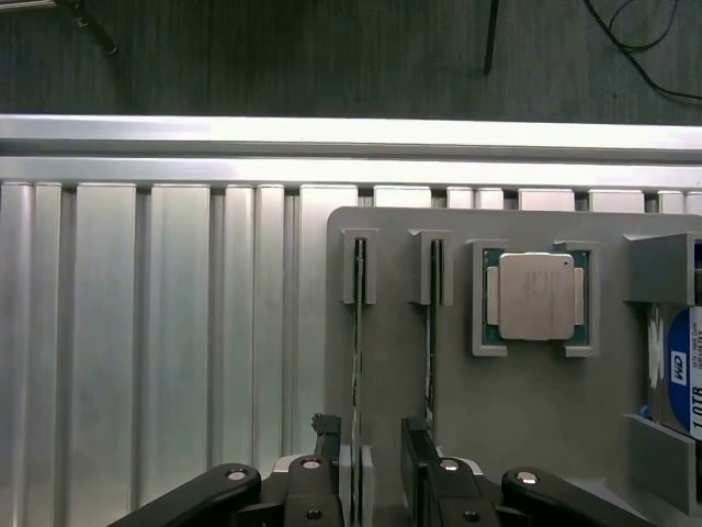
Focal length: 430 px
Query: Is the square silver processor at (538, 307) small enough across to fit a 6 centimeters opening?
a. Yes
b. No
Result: a
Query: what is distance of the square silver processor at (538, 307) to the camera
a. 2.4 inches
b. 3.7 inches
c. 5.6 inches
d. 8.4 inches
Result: d
